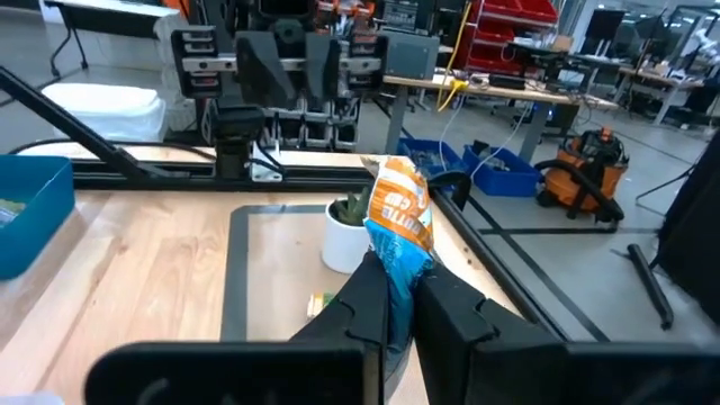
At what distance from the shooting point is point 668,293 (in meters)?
1.988

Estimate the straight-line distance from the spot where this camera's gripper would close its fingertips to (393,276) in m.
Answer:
0.020

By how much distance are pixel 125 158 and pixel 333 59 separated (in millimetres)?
414

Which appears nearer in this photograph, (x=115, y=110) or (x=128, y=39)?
(x=115, y=110)

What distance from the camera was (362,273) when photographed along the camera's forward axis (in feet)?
0.288

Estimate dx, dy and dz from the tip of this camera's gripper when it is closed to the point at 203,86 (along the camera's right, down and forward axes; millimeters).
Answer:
(-150, -123, 209)

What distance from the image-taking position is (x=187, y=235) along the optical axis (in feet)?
1.620

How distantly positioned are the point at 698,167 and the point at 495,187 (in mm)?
1151

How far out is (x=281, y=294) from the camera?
16.78 inches

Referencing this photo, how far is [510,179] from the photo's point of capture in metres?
2.705

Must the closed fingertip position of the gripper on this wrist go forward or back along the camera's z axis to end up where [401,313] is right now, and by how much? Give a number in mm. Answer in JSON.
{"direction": "back", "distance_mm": 22}

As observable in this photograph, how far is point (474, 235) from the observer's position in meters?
0.579

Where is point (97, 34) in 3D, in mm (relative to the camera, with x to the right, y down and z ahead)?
(-2576, -1668, 3520)

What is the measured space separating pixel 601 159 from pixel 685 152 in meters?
3.251

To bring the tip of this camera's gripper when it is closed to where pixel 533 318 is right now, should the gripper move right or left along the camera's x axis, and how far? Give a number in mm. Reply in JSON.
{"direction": "right", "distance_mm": 197}

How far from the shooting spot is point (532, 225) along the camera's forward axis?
2.433m

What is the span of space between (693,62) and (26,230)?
22.509 feet

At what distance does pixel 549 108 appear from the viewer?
2.847 m

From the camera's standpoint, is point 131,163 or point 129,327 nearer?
point 129,327

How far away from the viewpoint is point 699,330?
175.2 cm

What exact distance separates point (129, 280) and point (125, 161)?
0.755 feet

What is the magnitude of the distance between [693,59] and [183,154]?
259.95 inches

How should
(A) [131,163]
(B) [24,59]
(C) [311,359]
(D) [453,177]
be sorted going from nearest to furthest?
(C) [311,359], (A) [131,163], (D) [453,177], (B) [24,59]

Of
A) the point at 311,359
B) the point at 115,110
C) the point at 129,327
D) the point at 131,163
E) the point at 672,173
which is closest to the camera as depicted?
the point at 311,359

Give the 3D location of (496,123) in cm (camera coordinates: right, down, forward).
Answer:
(148.6, -91.3, 402.8)

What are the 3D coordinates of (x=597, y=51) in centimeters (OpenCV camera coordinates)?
(262.0, -171.9, 402.5)

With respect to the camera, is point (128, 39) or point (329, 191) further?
point (128, 39)
